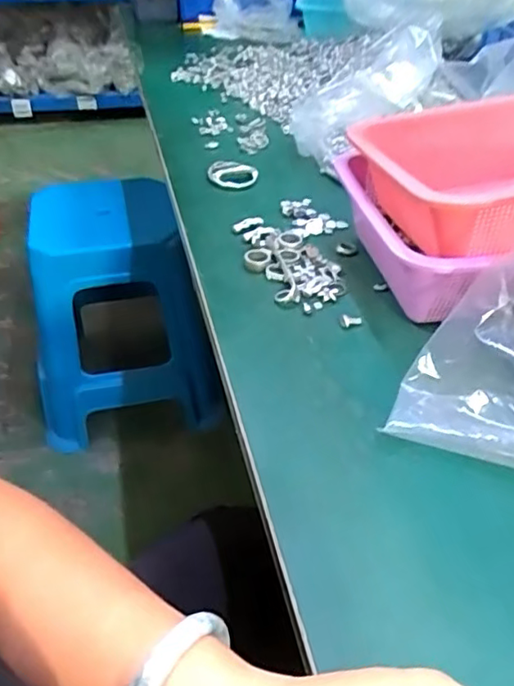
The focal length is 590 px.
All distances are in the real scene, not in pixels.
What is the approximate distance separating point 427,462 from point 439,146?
365 mm

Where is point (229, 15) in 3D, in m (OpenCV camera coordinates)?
(-0.061, -0.727, 1.332)

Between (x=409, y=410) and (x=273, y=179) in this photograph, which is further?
(x=273, y=179)

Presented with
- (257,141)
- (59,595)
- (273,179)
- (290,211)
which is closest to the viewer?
(59,595)

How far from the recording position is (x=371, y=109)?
2.498ft

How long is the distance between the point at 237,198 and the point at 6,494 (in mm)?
484

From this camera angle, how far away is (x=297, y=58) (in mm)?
1155

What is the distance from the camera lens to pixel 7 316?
166.9 centimetres

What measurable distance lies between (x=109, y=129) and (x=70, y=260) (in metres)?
1.805

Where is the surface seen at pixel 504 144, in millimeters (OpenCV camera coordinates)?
(260, -208, 628)

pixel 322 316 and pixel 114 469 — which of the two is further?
pixel 114 469

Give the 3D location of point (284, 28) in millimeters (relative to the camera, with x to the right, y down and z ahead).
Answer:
(59, -678, 1292)

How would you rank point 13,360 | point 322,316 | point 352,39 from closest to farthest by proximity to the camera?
point 322,316 → point 352,39 → point 13,360

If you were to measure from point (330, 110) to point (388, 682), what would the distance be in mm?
672

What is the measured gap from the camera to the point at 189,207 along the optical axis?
2.308 ft

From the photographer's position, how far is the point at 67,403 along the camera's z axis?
127.6cm

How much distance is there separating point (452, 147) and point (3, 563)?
56.4 cm

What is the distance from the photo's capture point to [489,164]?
0.644 metres

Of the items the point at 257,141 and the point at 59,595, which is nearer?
the point at 59,595

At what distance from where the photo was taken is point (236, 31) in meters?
1.339

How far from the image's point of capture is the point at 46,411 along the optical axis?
51.75 inches

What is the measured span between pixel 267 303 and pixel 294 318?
3.3 cm

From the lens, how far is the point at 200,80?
1066mm
